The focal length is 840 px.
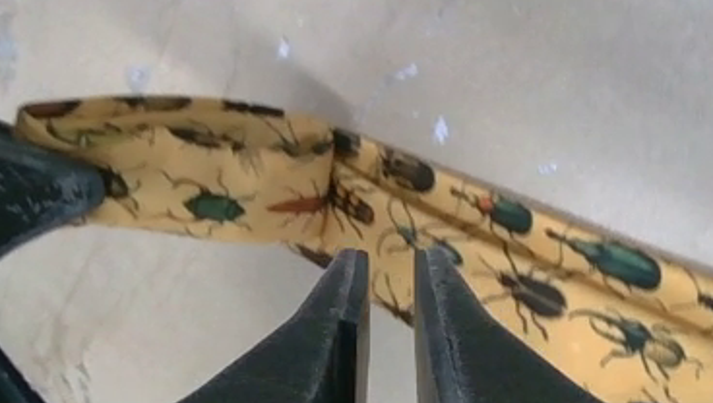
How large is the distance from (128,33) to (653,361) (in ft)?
0.802

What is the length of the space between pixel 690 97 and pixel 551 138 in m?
0.040

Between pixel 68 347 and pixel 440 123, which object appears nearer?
pixel 440 123

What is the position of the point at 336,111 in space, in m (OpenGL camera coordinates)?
(-0.006, 0.030, -0.279)

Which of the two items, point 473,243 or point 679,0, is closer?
point 679,0

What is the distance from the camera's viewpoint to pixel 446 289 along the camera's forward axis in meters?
0.118

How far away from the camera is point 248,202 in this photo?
257 millimetres

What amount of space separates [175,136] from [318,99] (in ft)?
0.178

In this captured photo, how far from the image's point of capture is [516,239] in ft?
0.771

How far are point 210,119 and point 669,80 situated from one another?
0.442 feet

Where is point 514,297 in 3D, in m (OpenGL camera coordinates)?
(0.044, -0.026, -0.231)

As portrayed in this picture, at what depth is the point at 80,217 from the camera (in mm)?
250

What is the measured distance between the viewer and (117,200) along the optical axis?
0.253 m

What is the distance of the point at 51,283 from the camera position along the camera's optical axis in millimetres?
410

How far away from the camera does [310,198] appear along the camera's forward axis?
0.876 ft

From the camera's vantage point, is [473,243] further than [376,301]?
No

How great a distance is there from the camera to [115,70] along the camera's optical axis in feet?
1.174

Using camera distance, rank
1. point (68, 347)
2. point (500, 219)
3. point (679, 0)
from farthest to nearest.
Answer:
point (68, 347), point (500, 219), point (679, 0)

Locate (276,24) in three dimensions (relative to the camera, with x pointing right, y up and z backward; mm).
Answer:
(-28, 62, -293)

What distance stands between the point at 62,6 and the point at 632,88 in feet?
0.873

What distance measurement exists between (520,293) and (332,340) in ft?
0.458

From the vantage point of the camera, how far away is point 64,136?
24.3 centimetres

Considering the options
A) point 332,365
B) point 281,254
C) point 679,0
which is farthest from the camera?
point 281,254
